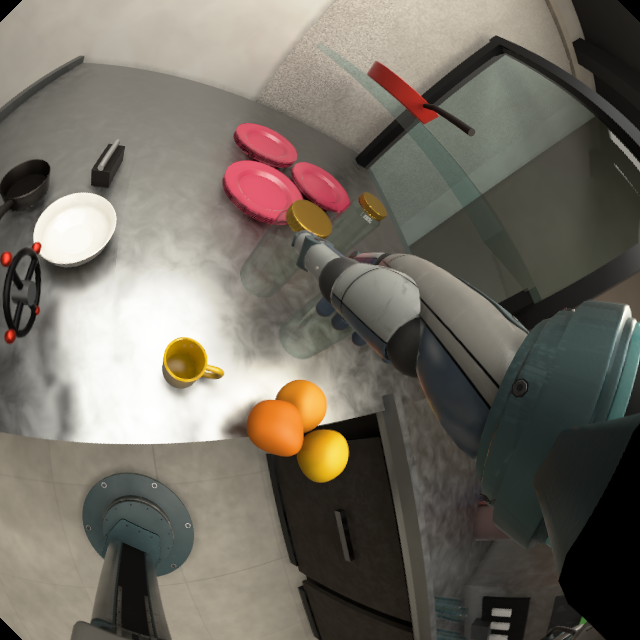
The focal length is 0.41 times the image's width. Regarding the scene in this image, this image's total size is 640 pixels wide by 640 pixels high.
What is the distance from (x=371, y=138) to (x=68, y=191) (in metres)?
1.61

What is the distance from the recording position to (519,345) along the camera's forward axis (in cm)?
5.3

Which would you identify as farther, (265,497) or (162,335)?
(265,497)

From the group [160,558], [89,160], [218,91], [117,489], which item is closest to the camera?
[89,160]

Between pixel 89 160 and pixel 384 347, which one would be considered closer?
pixel 384 347

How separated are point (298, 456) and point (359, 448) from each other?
0.49m

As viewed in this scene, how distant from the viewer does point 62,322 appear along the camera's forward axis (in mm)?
295

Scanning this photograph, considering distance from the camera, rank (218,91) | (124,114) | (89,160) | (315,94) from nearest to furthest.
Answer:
(89,160) → (124,114) → (218,91) → (315,94)

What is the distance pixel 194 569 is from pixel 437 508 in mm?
1167

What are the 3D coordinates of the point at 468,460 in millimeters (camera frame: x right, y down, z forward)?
(593, 561, 832)

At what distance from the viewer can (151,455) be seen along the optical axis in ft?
3.08

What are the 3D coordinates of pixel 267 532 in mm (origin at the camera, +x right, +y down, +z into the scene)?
(-282, 1140, 1072)

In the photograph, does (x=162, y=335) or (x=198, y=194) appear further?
(x=198, y=194)

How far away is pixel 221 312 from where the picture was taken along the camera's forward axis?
1.654 feet

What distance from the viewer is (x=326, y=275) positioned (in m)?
0.11

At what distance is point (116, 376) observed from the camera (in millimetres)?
333

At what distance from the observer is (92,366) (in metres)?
0.31

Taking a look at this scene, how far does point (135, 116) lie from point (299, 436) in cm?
104.1

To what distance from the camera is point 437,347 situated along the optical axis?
0.219 feet

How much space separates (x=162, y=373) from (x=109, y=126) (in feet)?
2.57

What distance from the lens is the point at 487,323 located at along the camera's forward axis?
6.1 cm

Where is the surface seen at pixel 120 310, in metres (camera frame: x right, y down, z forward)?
(-0.355, -0.017, 0.376)

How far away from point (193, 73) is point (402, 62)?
1.08 m
